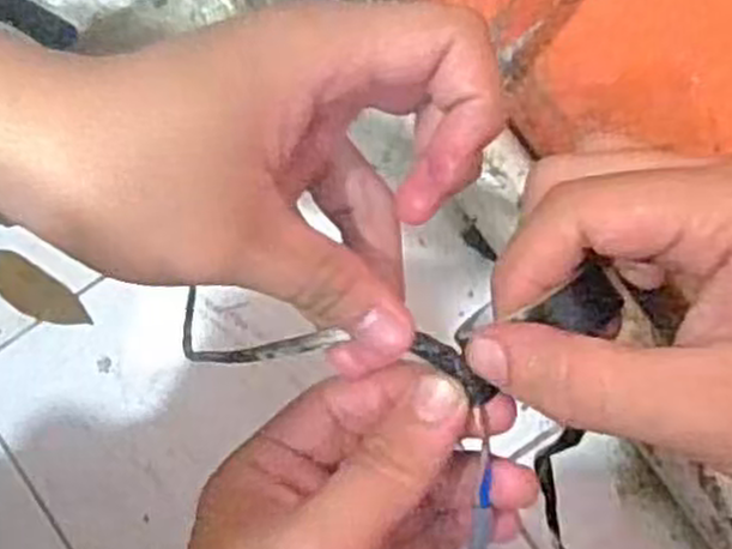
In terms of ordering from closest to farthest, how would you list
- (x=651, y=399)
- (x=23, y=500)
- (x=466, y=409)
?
(x=651, y=399) < (x=466, y=409) < (x=23, y=500)

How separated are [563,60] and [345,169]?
15.88 inches

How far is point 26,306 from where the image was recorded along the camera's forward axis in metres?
0.685

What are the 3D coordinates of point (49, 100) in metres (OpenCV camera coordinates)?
(-0.080, -0.044, 0.223)

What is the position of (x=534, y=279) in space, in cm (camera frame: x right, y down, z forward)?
(4.1, 0.2, 25.1)

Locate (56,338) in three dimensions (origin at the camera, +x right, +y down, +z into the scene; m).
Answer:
(-0.242, 0.050, 0.688)

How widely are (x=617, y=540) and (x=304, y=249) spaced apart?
532 mm

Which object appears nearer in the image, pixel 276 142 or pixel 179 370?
pixel 276 142

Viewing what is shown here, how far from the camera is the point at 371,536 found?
0.235m

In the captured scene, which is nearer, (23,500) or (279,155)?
(279,155)

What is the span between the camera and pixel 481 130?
23.8 centimetres

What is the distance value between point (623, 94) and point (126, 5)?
384 millimetres

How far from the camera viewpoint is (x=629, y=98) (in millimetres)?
605

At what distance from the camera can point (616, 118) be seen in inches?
24.75

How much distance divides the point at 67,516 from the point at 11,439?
0.241 ft

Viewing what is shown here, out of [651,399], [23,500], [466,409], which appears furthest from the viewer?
[23,500]

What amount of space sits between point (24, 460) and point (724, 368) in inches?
22.36

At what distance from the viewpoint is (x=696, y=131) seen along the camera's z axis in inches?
22.58

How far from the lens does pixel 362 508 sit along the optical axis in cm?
23.6

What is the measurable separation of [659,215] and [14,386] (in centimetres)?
56.2

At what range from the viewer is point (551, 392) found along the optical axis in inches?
9.22

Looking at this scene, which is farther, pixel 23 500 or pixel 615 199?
pixel 23 500

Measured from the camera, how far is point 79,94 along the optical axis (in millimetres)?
223
